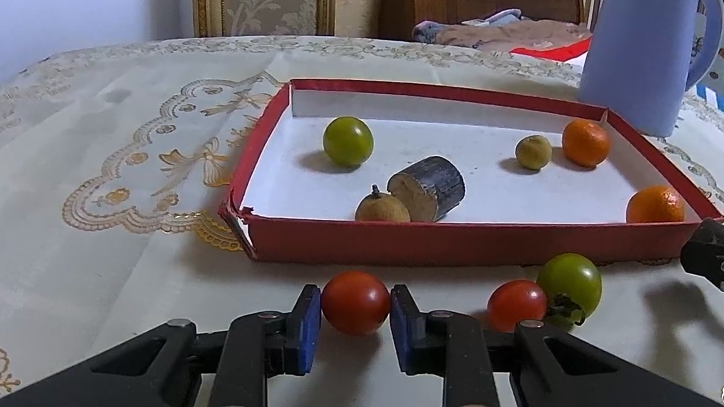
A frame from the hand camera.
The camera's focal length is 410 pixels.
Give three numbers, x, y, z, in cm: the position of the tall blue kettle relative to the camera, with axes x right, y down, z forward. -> (34.6, -15.1, 39.9)
